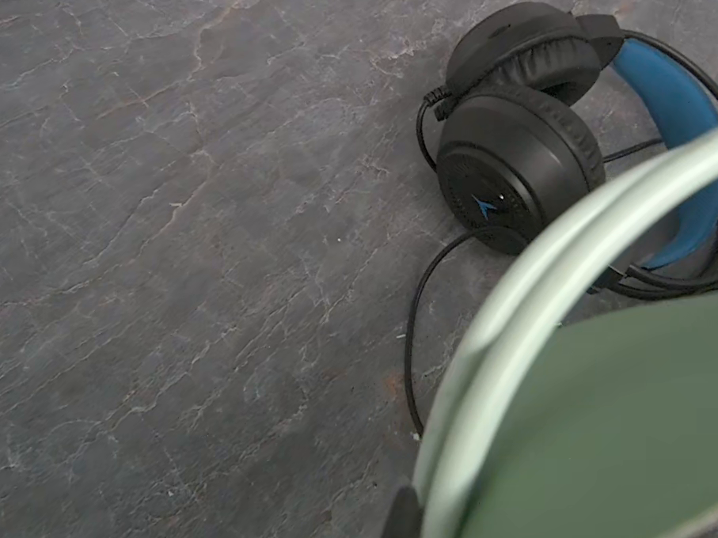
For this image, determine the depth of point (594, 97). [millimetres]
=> about 391 millimetres
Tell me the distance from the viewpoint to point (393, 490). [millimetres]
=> about 288 millimetres
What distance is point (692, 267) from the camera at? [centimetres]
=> about 33.0 centimetres
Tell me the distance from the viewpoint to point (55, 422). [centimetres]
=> about 31.2 centimetres
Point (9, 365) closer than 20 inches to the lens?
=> yep
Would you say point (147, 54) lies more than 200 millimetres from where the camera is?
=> yep
